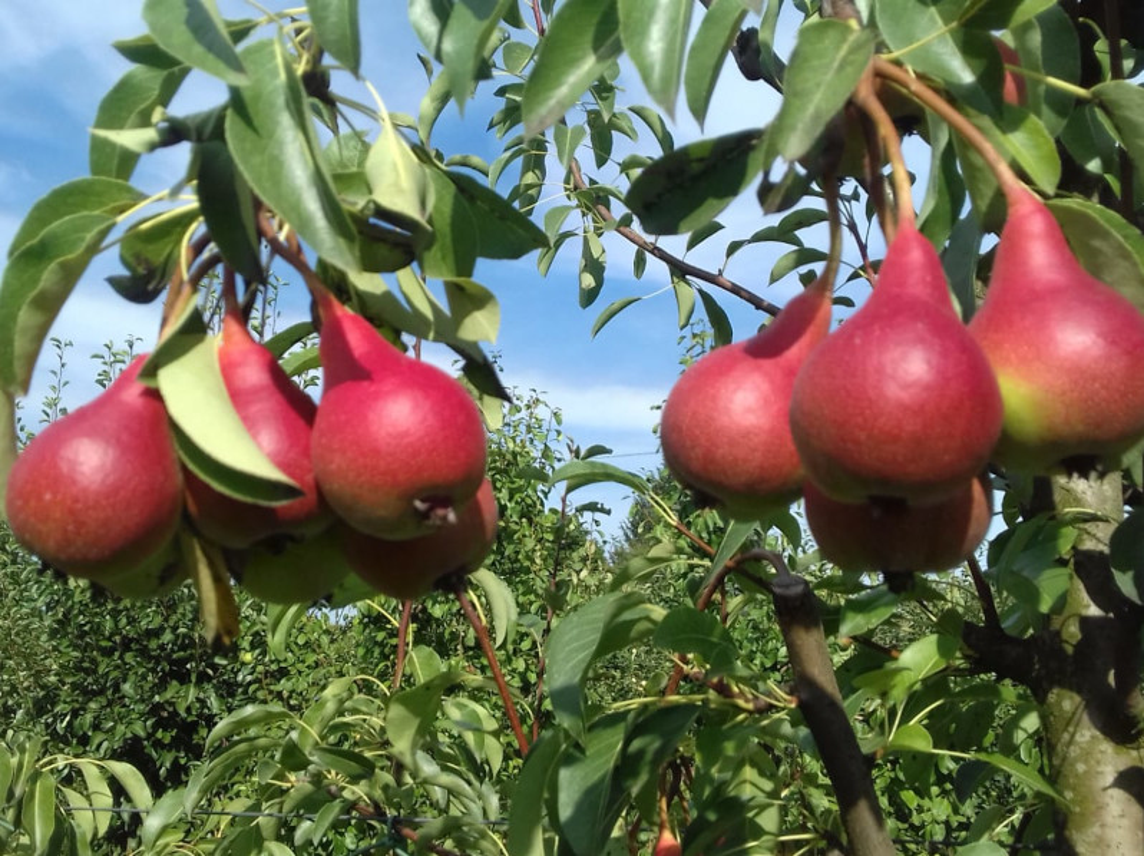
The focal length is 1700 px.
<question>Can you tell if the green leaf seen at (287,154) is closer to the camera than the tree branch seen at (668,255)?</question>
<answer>yes</answer>
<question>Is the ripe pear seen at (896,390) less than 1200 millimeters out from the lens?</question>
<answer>yes</answer>
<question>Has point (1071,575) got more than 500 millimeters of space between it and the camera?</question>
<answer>yes</answer>
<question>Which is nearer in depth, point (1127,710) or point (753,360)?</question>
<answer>point (753,360)</answer>
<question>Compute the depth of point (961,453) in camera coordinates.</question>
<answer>567 millimeters</answer>
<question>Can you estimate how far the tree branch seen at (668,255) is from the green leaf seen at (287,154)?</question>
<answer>532 millimeters</answer>
